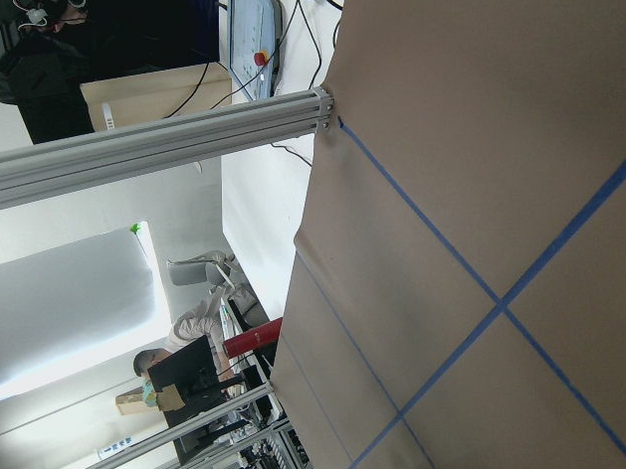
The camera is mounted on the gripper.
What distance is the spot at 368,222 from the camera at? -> The spot at 368,222 lies at roughly 28.1 inches from the camera.
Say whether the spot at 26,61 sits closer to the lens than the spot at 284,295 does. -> yes
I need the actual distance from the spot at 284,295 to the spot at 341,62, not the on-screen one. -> The spot at 284,295 and the spot at 341,62 are 39.5 inches apart.
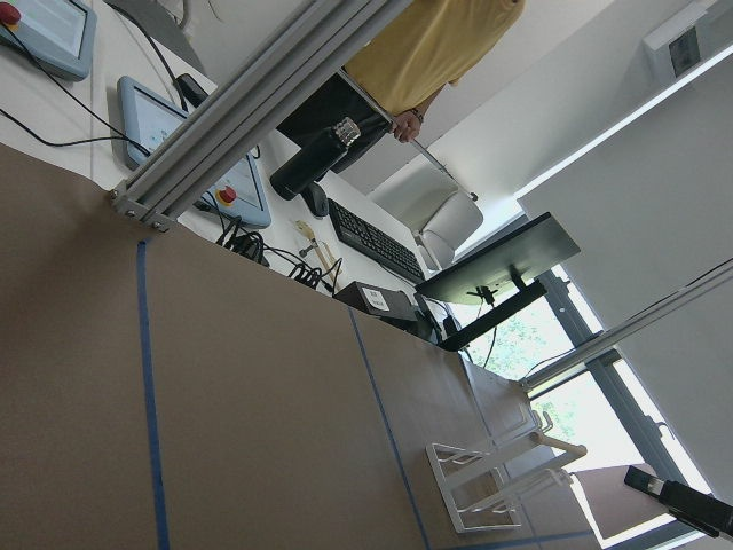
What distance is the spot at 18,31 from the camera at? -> The spot at 18,31 lies at roughly 29.3 inches from the camera.
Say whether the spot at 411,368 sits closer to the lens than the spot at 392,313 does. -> yes
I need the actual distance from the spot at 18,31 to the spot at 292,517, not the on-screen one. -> The spot at 18,31 and the spot at 292,517 are 29.5 inches apart.
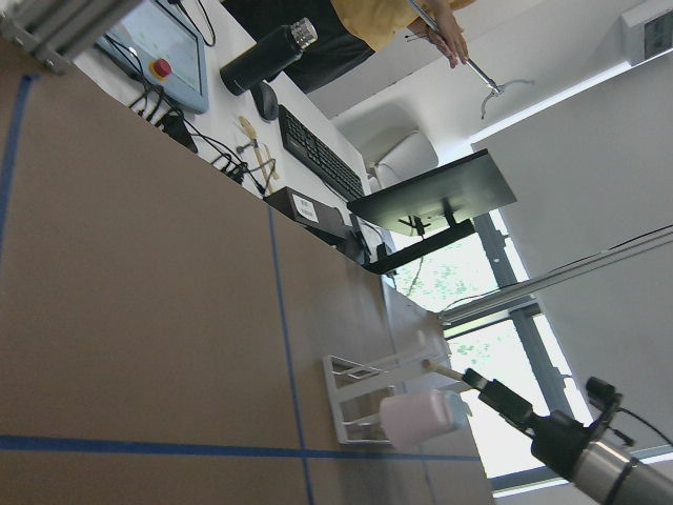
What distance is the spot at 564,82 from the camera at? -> The spot at 564,82 lies at roughly 98.1 inches from the camera.
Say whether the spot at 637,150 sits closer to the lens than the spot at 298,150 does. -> no
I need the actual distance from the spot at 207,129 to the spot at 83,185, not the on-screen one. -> The spot at 207,129 and the spot at 83,185 are 19.1 inches apart.
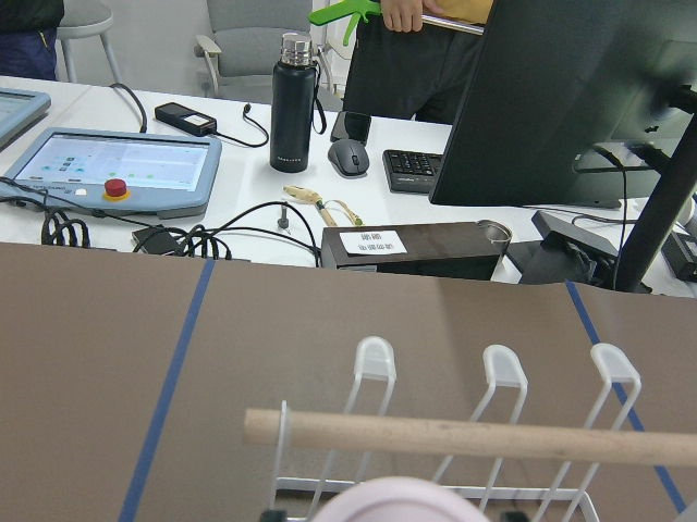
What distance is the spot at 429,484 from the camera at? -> The spot at 429,484 lies at roughly 5.9 inches from the camera.
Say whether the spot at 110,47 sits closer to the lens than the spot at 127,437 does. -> no
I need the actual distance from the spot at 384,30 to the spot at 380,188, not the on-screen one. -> The spot at 384,30 and the spot at 380,188 are 17.5 inches apart.
